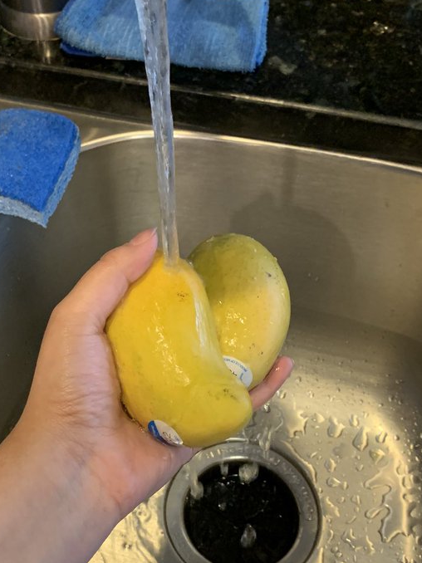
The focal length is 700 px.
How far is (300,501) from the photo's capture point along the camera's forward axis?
735 millimetres

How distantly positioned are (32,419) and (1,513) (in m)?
0.09

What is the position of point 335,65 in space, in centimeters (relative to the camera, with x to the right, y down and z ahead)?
(12, -21, 71)

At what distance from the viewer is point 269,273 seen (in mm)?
581

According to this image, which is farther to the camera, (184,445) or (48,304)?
(48,304)

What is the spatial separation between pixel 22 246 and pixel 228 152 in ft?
0.74

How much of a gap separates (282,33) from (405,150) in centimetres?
18

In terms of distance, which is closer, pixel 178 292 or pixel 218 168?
pixel 178 292

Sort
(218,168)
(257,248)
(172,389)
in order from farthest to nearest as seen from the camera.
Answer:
1. (218,168)
2. (257,248)
3. (172,389)

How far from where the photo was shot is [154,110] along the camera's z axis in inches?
18.8

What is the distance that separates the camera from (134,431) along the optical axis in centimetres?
58

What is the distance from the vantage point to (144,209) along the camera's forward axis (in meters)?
0.77

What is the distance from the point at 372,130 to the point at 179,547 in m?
0.45

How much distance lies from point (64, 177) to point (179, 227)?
0.17 meters

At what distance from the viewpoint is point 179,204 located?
2.50ft

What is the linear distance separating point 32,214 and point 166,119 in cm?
19

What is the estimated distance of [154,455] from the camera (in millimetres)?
590

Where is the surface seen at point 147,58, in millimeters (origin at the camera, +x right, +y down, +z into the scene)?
(-42, -145, 461)

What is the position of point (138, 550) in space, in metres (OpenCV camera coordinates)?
(-0.07, 0.28, 0.70)

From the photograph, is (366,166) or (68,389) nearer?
(68,389)

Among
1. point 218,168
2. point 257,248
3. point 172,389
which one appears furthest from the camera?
point 218,168

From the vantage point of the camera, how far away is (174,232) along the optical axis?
0.53 m

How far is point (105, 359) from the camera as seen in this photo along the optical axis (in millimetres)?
544
